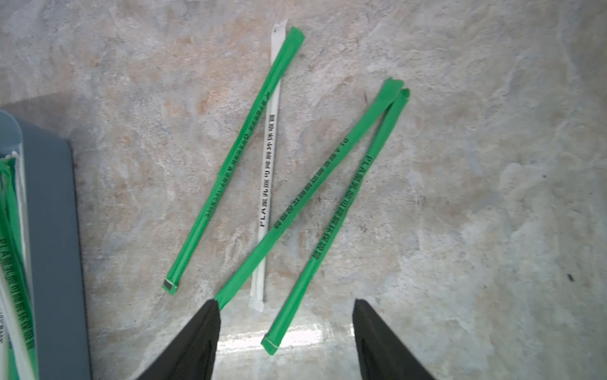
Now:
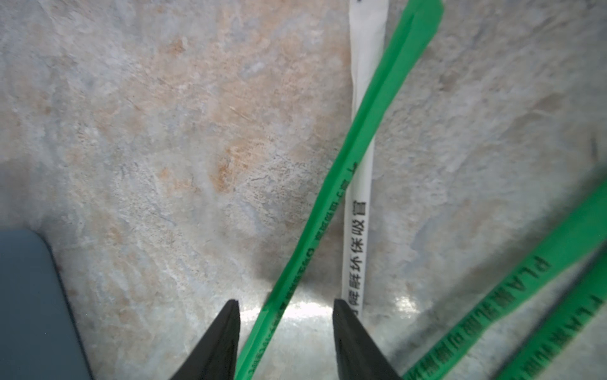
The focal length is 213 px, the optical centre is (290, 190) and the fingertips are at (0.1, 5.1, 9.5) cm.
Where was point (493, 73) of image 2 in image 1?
[328, 66]
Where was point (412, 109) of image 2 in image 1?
[297, 78]
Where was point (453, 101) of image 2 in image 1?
[313, 76]
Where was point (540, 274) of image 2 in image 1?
[345, 144]
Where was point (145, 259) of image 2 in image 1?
[145, 155]
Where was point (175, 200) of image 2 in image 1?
[172, 119]
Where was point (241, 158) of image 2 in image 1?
[214, 96]
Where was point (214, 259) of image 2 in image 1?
[192, 153]
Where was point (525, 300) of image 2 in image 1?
[343, 159]
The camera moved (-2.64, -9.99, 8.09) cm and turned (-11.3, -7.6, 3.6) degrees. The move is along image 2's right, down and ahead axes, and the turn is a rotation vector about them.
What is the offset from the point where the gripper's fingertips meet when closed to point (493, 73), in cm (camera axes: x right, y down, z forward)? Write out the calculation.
In image 1: (328, 66)
Lens distortion: small
Without the rotation = (328, 66) rotated by (11.3, 7.6, -3.6) degrees = (356, -8)
Shift in x = 356 - 493 = -137 px
Pixels from centre = 356 - 290 = 66 px
Depth = (focal length × move right - pixels from centre × move ahead) / shift = (213 × (-2.64) - 66 × 8.09) / (-137) = (-562.32 - 533.94) / (-137) = -1096.26 / (-137) = 8.0 cm
Right of the camera ≈ 7.7 cm
Down from the camera ≈ -4.1 cm
From the fingertips = (right, down, depth) - fingertips = (7.7, -4.1, 8.0) - (0.1, 5.1, 9.5) = (7.6, -9.2, -1.5) cm
If I closed now, would that point be between the fingertips? no
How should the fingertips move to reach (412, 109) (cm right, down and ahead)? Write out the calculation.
In image 1: (297, 78)
Lens distortion: small, but non-square pixels can throw off triangulation
Depth ≈ 8.6 cm
Right of the camera ≈ 5.0 cm
Down from the camera ≈ -3.1 cm
From the fingertips = (right, down, depth) - fingertips = (5.0, -3.1, 8.6) - (0.1, 5.1, 9.5) = (4.9, -8.2, -0.9) cm
If I closed now, would that point be between the fingertips? no
